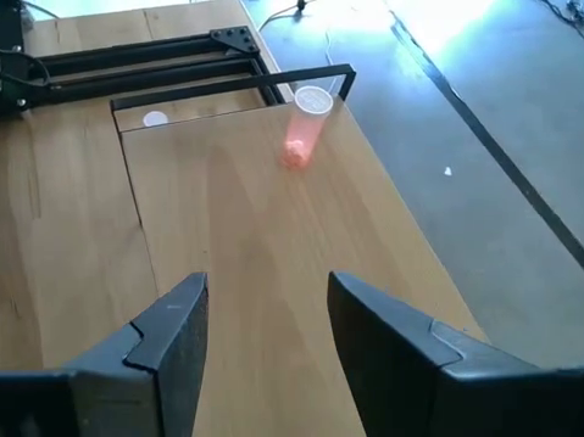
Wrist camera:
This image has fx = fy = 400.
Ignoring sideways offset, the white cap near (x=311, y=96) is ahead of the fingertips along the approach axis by 7.3 inches.
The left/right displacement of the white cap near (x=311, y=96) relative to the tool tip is 1.6 inches right.
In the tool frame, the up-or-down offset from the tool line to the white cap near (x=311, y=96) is 1.5 inches up.
